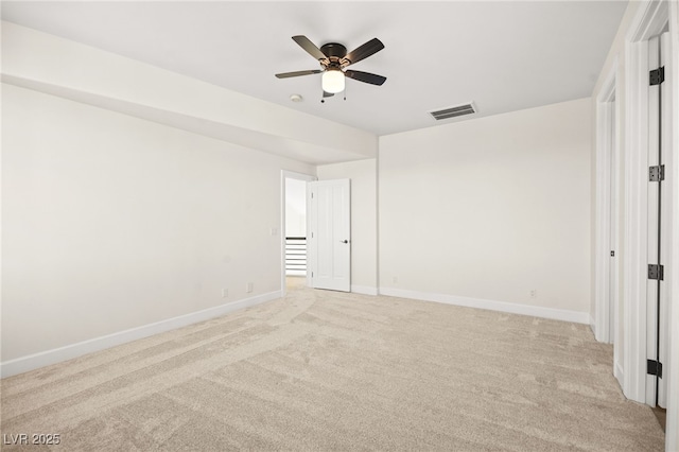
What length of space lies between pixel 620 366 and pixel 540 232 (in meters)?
2.19

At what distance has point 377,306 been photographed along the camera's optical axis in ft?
16.2

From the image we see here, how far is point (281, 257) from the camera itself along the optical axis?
5.52 m

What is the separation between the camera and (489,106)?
432cm

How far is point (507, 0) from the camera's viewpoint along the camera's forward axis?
2.25m

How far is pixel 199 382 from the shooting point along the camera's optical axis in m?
2.58

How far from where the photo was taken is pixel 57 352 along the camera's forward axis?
9.77ft

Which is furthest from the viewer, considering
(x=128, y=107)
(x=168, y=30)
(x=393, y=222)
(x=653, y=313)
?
(x=393, y=222)

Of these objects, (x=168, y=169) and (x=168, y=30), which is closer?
(x=168, y=30)

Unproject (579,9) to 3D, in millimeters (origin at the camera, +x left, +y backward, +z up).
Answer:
(-1762, -2324, 1591)

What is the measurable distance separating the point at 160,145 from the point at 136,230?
1048 millimetres

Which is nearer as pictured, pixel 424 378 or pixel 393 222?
pixel 424 378

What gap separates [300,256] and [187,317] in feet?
13.4

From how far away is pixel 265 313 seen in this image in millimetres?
4535

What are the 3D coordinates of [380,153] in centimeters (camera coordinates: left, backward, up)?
(-75, -585, 134)

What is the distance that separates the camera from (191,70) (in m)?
3.27

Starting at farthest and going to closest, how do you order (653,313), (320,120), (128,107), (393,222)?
1. (393,222)
2. (320,120)
3. (128,107)
4. (653,313)

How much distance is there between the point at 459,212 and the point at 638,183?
2.83 meters

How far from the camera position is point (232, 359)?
3016 mm

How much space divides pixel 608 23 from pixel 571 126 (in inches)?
74.9

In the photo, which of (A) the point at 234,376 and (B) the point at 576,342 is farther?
(B) the point at 576,342

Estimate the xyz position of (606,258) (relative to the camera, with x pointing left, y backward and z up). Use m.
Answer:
(-2.87, -3.41, -0.35)

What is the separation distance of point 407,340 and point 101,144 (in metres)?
3.86
